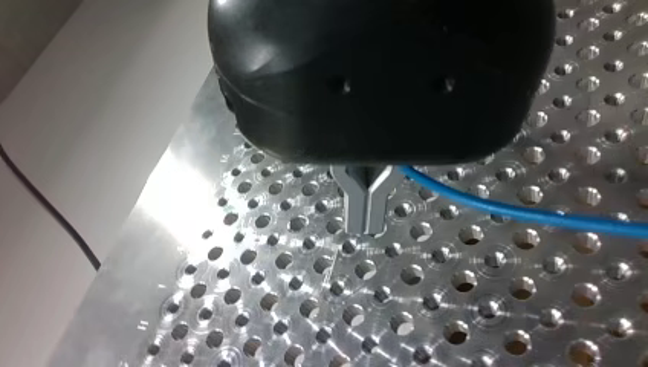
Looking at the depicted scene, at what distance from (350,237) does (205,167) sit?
0.11 meters

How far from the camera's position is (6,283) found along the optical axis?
1.36 metres

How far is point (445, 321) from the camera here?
173 millimetres

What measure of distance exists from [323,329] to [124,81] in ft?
6.27

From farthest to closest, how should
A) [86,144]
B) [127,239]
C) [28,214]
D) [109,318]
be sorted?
[86,144], [28,214], [127,239], [109,318]

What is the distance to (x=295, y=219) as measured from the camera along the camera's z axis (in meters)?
0.23

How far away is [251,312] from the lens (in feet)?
0.67

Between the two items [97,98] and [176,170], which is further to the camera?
[97,98]

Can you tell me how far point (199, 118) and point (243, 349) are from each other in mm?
161

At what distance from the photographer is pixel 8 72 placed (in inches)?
84.91

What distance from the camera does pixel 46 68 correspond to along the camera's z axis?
2.19 m

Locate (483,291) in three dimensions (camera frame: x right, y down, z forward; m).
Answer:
(0.058, 0.036, 0.174)

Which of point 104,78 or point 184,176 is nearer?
point 184,176

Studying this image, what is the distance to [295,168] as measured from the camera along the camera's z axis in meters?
0.24

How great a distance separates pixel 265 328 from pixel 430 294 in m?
0.07

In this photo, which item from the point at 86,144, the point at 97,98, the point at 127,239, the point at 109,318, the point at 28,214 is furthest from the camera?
the point at 97,98

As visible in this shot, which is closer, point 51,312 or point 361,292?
point 361,292

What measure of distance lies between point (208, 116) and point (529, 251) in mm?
207

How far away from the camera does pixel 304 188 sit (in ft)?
0.77

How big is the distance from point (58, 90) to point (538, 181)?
2.25 metres

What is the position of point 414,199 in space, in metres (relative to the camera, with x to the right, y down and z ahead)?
(0.039, 0.003, 0.205)

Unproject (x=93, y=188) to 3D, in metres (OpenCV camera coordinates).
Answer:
(-0.764, -0.015, 1.525)

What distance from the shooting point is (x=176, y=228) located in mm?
251
